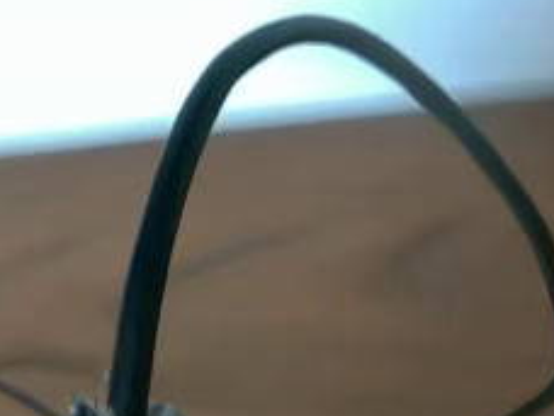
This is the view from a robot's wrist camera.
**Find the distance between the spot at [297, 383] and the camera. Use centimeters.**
39.4

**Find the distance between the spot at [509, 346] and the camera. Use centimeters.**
38.6

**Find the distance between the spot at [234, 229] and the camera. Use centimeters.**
43.2

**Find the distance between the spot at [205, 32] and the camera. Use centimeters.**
37.5

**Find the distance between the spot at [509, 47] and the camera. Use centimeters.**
39.3

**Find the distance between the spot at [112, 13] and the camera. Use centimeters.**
35.8

